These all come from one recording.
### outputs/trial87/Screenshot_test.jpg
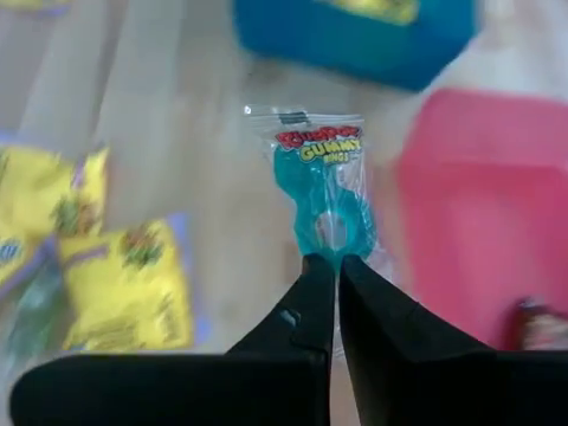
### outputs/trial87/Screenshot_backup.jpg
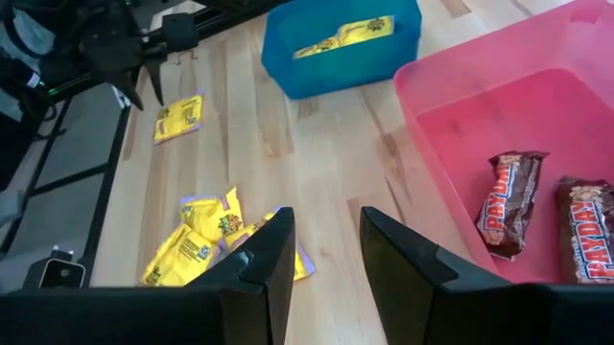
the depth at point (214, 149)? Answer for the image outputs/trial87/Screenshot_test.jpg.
27.4cm
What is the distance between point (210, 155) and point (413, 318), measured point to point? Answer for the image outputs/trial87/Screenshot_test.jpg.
22.3cm
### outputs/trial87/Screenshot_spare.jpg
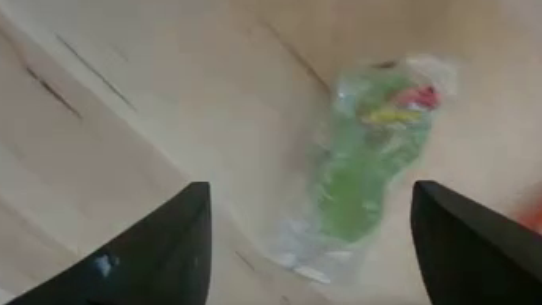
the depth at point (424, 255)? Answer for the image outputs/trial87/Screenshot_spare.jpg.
10.4cm
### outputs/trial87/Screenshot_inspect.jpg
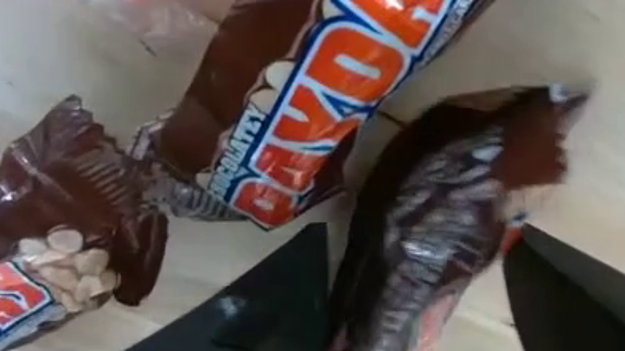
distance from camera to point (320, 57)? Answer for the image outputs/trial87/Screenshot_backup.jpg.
35.3cm
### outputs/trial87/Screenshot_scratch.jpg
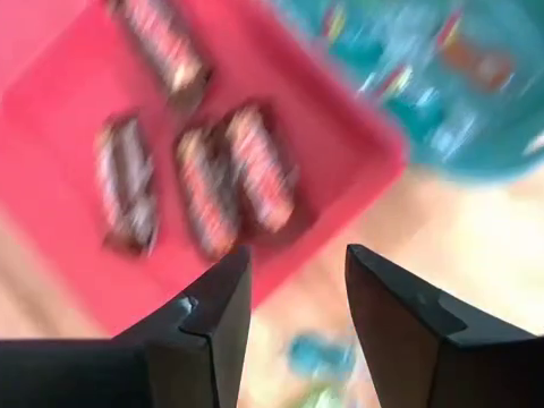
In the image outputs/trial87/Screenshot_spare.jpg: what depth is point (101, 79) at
13.4cm
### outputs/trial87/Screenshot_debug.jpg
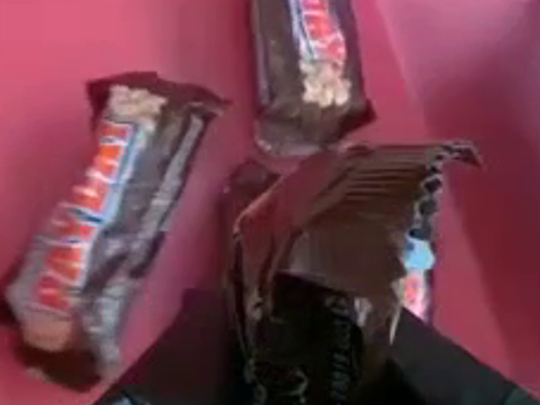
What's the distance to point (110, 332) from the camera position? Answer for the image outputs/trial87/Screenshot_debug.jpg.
20.7cm
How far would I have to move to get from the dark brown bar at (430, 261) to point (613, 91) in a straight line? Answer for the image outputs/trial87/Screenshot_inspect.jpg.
4.7cm
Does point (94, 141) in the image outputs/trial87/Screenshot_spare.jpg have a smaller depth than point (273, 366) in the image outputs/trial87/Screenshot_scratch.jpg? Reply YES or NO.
YES
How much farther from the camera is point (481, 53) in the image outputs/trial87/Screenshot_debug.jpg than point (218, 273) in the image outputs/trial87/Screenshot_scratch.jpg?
17.5cm
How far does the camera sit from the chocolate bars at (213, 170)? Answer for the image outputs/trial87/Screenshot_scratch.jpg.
23.7cm
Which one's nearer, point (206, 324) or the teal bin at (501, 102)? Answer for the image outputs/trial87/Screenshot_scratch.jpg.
Point (206, 324)
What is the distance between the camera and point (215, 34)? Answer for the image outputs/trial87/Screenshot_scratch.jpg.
26.1cm
